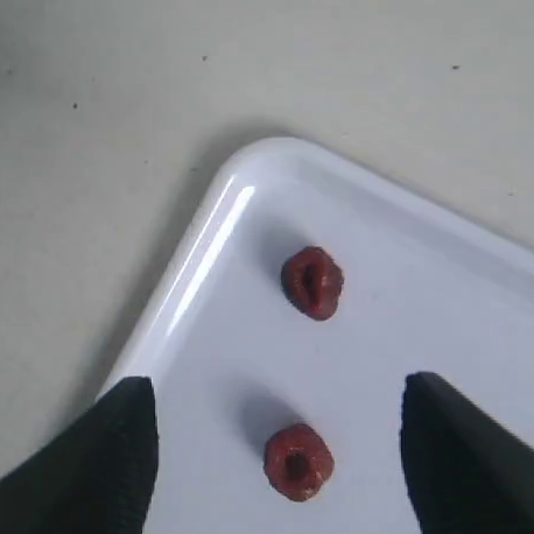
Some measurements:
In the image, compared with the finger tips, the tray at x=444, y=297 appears higher.
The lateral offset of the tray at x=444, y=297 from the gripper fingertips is 6.5 cm right.
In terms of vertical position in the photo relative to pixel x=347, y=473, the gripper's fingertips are further up.
